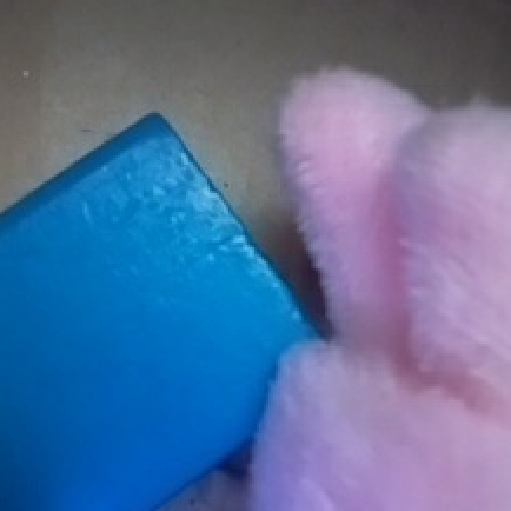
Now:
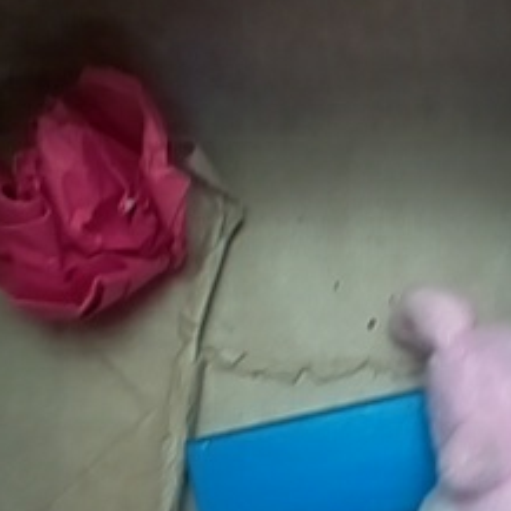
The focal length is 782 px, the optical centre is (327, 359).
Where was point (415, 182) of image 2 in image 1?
[226, 26]
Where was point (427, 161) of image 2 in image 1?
out of view
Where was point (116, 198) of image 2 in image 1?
out of view
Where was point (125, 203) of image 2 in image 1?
out of view
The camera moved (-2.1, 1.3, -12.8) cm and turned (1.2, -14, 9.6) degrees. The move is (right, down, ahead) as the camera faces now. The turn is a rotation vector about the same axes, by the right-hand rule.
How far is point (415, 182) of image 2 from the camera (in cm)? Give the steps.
In image 1: (226, 26)
Lens distortion: small
With the camera's turn undone = (226, 26) rotated by (-1.2, 14, -9.6) degrees = (365, 54)
Shift in y = 54 − 182 = -128 px
Pixels from centre = 54 − 359 = -305 px
Depth = (focal length × move down − pixels from centre × move ahead) / shift = (782 × 1.3 − (-305) × (-12.8)) / (-128) = (1016.6 − 3904) / (-128) = -2887.4 / (-128) = 22.6 cm
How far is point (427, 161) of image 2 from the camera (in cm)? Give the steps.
In image 1: out of view, so can't triangulate
Depth ≈ 22.4 cm
